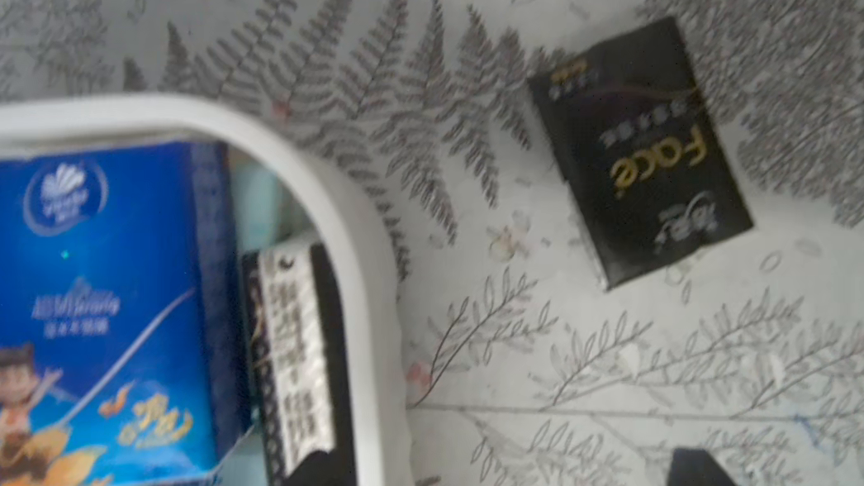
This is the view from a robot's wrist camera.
**For someone facing the camera, would it be right to tell them the blue cartoon pack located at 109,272 is on their left compared to the black packet located at 621,107?**
No

**Which half of the photo could you skip when looking for the black packet located at 621,107, right or left?**
Left

**For the blue cartoon pack to come early in a sideways sweep across the picture, which side should the sweep start on, right or left?**
Left

